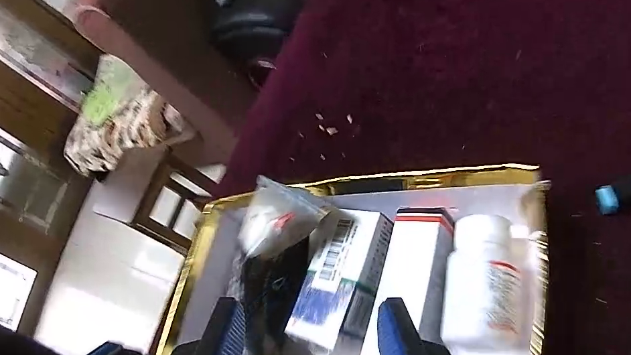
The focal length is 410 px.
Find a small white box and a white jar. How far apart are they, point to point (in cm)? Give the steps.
Small white box: at (329, 317), depth ≈ 20.6 cm
White jar: at (482, 293), depth ≈ 16.9 cm
Difference in the image plane ≈ 6.9 cm
Depth difference = 20.6 - 16.9 = 3.7 cm
Distance = sqrt(difference in the image plane^2 + depth difference^2) = sqrt(6.9^2 + 3.7^2) = 7.8 cm
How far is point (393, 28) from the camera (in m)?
0.338
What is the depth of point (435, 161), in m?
0.256
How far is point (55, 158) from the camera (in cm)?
252.3
